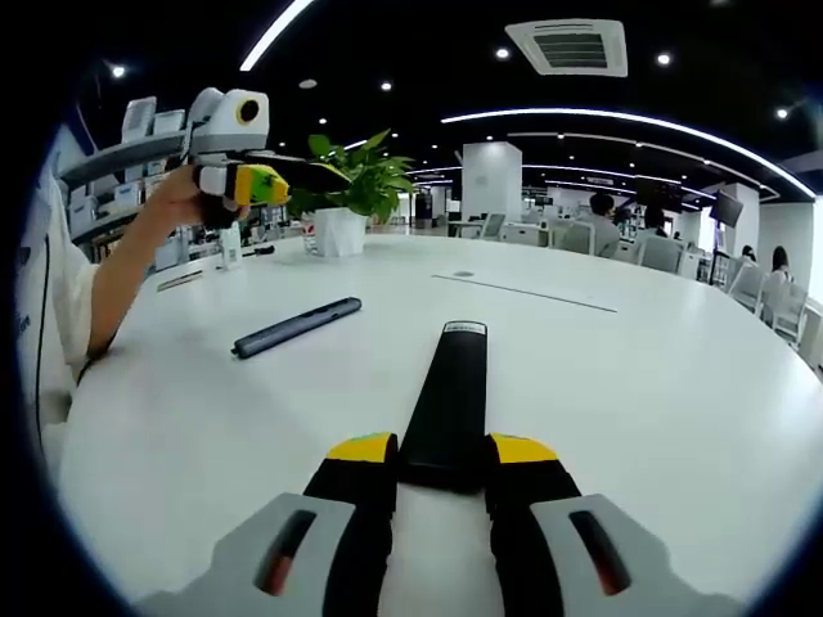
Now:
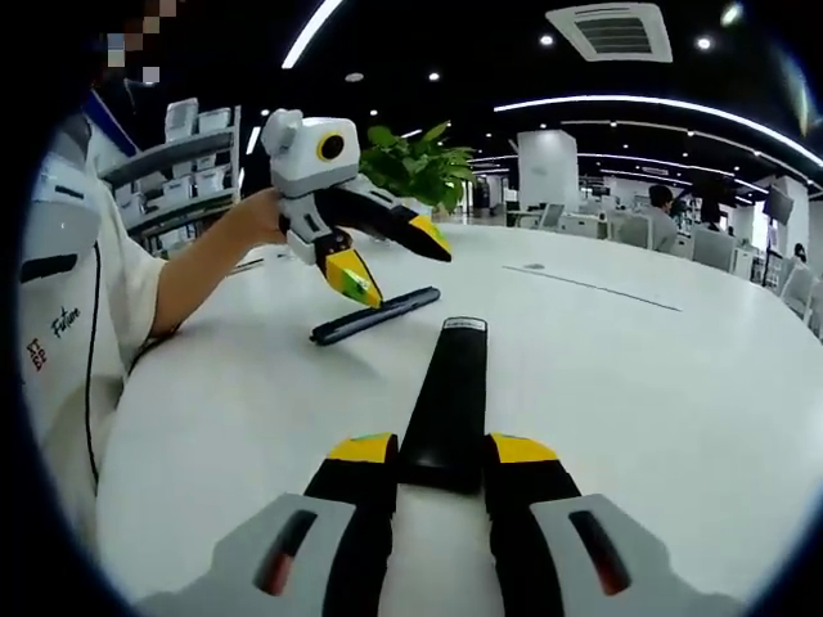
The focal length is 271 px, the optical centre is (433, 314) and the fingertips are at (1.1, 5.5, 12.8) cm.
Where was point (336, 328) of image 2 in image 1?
[259, 339]
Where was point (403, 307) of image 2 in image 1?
[323, 318]
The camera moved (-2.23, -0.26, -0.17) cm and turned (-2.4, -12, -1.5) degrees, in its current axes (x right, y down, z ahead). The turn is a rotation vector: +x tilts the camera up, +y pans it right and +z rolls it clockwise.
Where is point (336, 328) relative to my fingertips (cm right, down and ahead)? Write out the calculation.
Match in image 1: (259, 339)
Lens distortion: too large to triangulate
Estimated depth ≈ 23.0 cm
Right of the camera ≈ -8.7 cm
Down from the camera ≈ 1.2 cm
Offset = (right, down, depth) - fingertips = (-8.7, 1.2, 23.0) - (1.1, 5.5, 12.8) = (-9.8, -4.3, 10.2) cm
If I closed now, would that point be between the fingertips? no
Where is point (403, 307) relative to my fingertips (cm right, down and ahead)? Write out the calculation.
Match in image 1: (323, 318)
Lens distortion: too large to triangulate
Estimated depth ≈ 27.6 cm
Right of the camera = (x - centre x) * depth / focal length = (403 - 433) * 27.6 / 271 = -3.1 cm
Down from the camera = (y - centre y) * depth / focal length = (307 - 314) * 27.6 / 271 = -0.7 cm
Offset = (right, down, depth) - fingertips = (-3.1, -0.7, 27.6) - (1.1, 5.5, 12.8) = (-4.2, -6.2, 14.8) cm
If I closed now, would that point be between the fingertips? no
